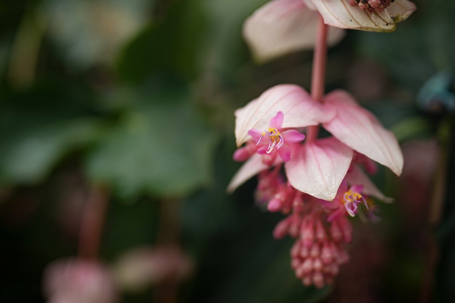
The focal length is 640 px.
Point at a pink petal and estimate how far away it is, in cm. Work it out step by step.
Pixel: (276, 103)
Opposite edges: (236, 119), (317, 102)
Apparent span = sqrt((317 - 236)^2 + (119 - 102)^2) = 83 px
True span ≈ 6.9 cm
Distance from the camera = focal length * true span / apparent span = 640 * 6.9 / 83 = 53.2 cm
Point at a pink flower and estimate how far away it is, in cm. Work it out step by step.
Pixel: (322, 153)
Opposite edges: (236, 128), (400, 150)
Apparent span = sqrt((400 - 236)^2 + (150 - 128)^2) = 165 px
True span ≈ 13.7 cm
Distance from the camera = focal length * true span / apparent span = 640 * 13.7 / 165 = 53.1 cm
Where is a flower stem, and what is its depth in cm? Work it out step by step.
Pixel: (318, 72)
Opposite edges: (311, 141), (322, 16)
Apparent span = sqrt((322 - 311)^2 + (141 - 16)^2) = 125 px
True span ≈ 11.0 cm
Distance from the camera = focal length * true span / apparent span = 640 * 11.0 / 125 = 56.3 cm
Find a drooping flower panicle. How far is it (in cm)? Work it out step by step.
Pixel: (313, 171)
Opposite edges: (293, 86), (331, 281)
Apparent span = sqrt((331 - 293)^2 + (281 - 86)^2) = 199 px
True span ≈ 16.8 cm
Distance from the camera = focal length * true span / apparent span = 640 * 16.8 / 199 = 54.0 cm
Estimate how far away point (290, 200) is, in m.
0.558
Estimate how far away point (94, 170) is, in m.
0.802
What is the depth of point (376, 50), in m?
0.825
